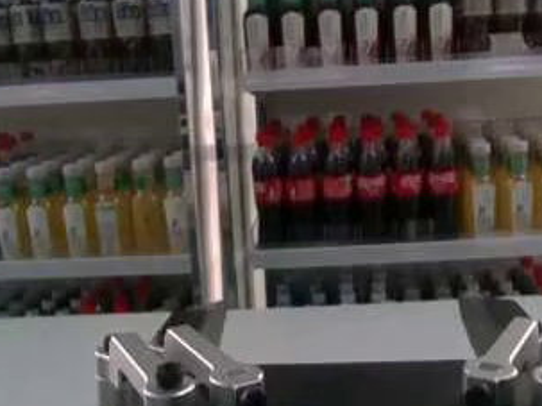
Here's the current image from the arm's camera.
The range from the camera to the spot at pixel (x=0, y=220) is 1.29 m.
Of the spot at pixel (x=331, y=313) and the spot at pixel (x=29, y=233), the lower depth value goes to the spot at pixel (x=331, y=313).
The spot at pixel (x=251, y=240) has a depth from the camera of 1.23 m.
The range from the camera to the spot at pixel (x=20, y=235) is 1.30 m.
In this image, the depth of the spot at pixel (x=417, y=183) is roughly 1.16 m.
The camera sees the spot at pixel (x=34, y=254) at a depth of 1.30 m.
